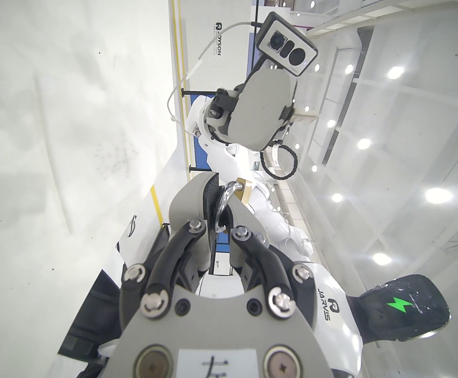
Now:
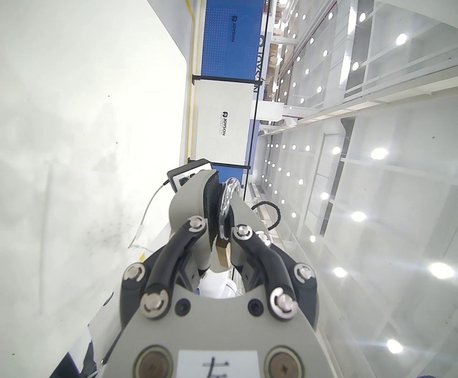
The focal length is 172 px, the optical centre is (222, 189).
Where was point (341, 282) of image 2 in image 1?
[338, 206]
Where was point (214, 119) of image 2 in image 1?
[206, 34]
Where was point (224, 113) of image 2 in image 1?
[218, 24]
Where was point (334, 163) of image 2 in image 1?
[345, 84]
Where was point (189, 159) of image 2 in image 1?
[182, 90]
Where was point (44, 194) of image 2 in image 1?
[38, 110]
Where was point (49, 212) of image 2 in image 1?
[49, 130]
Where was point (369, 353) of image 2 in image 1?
[357, 263]
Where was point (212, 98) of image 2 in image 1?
[201, 5]
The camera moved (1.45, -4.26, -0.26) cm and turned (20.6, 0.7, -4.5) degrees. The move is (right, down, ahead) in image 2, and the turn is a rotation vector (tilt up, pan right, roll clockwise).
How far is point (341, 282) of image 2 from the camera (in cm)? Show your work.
Match in image 1: (338, 206)
Lens distortion: too large to triangulate
Depth by eye ≈ 476.4 cm
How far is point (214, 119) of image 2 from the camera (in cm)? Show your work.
Match in image 1: (206, 34)
Lens distortion: too large to triangulate
Depth by eye ≈ 303.7 cm
